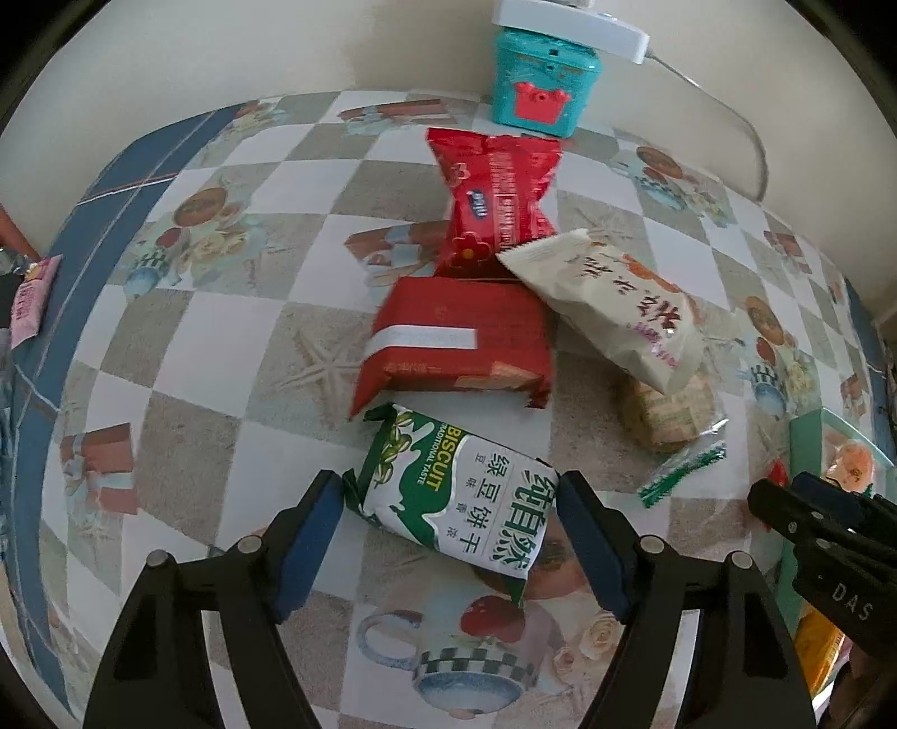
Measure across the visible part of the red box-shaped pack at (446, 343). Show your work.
Physical size: about 6.9 cm
Edge pixels: (366, 347), (548, 339)
Apparent size = sqrt((548 - 366)^2 + (347 - 339)^2) = 182 px
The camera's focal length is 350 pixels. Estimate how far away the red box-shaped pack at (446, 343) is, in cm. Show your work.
Depth = focal length * physical size / apparent size = 350 * 6.9 / 182 = 13.3 cm
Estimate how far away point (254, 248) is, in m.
0.166
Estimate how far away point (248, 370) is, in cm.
14.1
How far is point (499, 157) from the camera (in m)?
0.124
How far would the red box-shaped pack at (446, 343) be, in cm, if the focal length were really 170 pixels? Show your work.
Depth = focal length * physical size / apparent size = 170 * 6.9 / 182 = 6.4 cm
